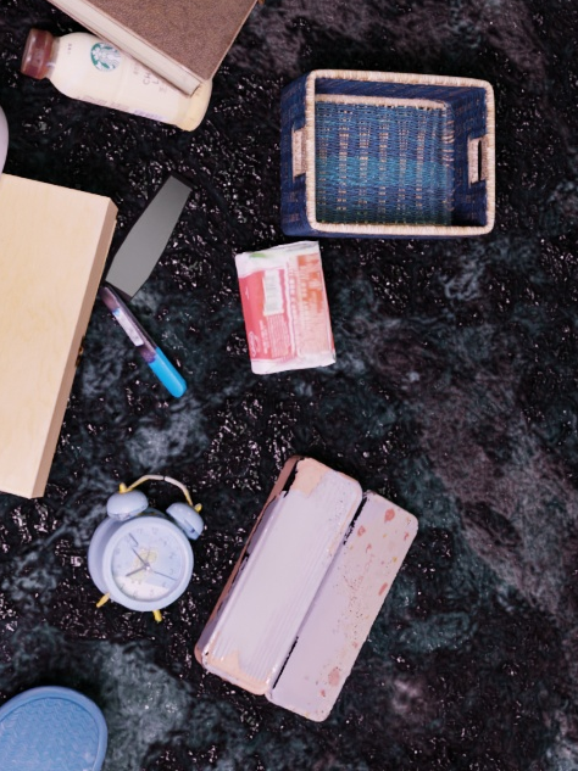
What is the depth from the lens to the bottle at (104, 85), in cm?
97.3
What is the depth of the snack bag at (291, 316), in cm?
102.5
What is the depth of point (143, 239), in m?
0.999
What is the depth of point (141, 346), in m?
0.991
